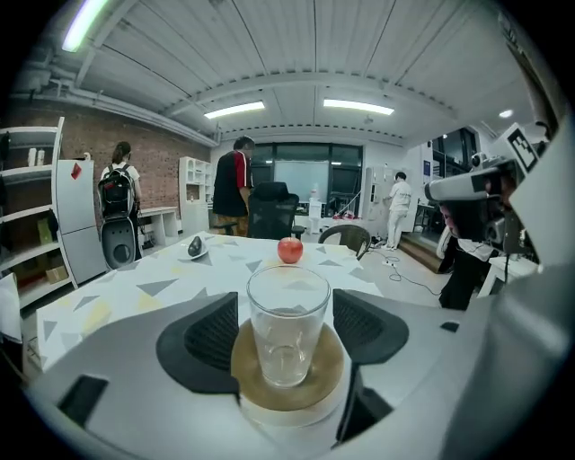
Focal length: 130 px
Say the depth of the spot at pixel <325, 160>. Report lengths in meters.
Approximately 3.74 m

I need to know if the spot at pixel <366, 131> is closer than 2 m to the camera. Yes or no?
No

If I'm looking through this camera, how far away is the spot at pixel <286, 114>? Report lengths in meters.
Approximately 2.68 m

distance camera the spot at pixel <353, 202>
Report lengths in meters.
Approximately 3.88 m

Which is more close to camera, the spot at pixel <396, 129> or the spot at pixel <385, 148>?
The spot at pixel <396, 129>

